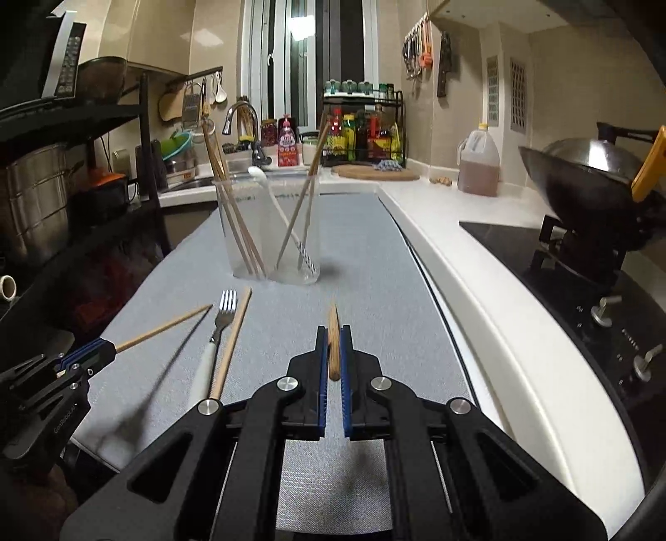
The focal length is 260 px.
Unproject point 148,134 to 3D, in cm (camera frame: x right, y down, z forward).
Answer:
(-65.1, -48.9, 62.8)

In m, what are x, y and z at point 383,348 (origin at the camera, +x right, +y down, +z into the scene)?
(0.054, 0.080, 0.256)

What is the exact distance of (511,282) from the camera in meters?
0.26

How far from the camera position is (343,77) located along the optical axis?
1.11m

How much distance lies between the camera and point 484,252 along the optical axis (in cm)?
33.8

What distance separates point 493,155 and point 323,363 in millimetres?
867

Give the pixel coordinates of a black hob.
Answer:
(583, 283)

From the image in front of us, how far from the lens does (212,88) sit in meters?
1.02

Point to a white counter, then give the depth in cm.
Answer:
(478, 266), 29.8 cm

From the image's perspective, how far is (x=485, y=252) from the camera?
338mm

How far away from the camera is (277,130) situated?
3.887ft

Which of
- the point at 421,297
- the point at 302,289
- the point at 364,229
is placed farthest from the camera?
the point at 364,229

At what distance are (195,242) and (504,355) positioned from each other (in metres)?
0.59

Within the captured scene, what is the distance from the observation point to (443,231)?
404mm

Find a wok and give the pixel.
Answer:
(590,170)

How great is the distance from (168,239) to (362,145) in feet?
3.19

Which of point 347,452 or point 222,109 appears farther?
point 222,109

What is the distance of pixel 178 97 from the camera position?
100.8 cm

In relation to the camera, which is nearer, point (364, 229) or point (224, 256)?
point (224, 256)

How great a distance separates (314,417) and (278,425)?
0.01m
